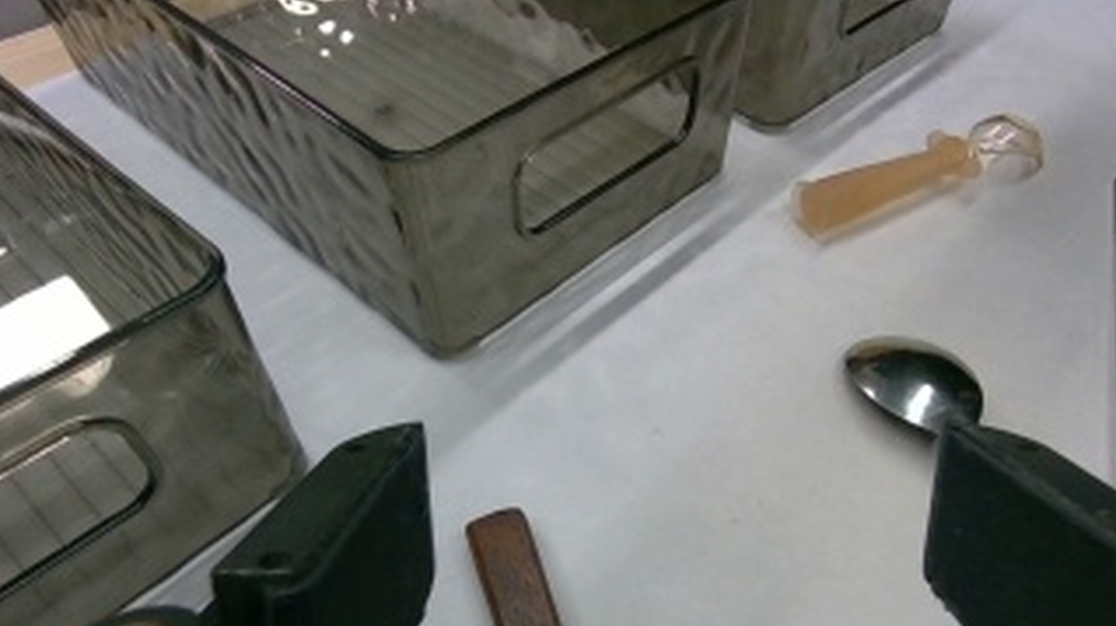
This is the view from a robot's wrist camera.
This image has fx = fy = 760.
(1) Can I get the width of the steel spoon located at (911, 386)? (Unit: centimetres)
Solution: Roughly 4.3 centimetres.
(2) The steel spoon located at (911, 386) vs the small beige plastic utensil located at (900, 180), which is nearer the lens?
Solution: The steel spoon.
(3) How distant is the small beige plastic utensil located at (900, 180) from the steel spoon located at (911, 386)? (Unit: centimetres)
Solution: Roughly 10.1 centimetres.
